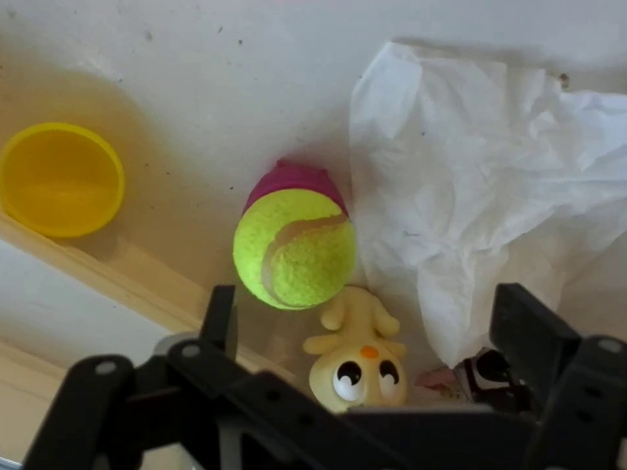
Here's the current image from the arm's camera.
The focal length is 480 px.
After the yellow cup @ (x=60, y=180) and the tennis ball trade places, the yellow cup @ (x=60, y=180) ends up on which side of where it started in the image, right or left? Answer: right
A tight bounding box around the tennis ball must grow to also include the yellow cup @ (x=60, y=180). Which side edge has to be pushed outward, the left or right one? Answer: left
